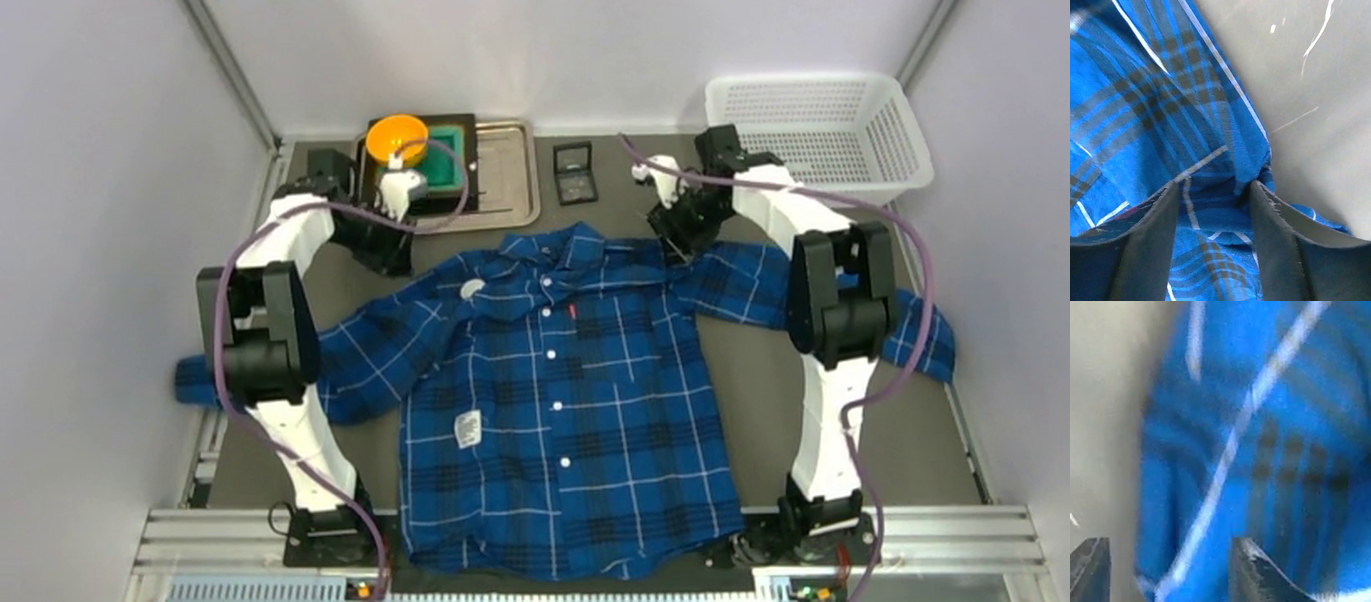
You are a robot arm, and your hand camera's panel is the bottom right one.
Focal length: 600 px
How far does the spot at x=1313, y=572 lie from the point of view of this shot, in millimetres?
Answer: 190 mm
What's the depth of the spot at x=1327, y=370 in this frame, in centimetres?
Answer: 19.1 cm
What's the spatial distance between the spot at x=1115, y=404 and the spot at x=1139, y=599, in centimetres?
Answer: 6.9 cm
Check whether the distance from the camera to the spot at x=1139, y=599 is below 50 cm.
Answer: yes
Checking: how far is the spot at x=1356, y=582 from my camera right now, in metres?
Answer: 0.183 m
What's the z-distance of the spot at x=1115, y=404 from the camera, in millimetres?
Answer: 189 mm
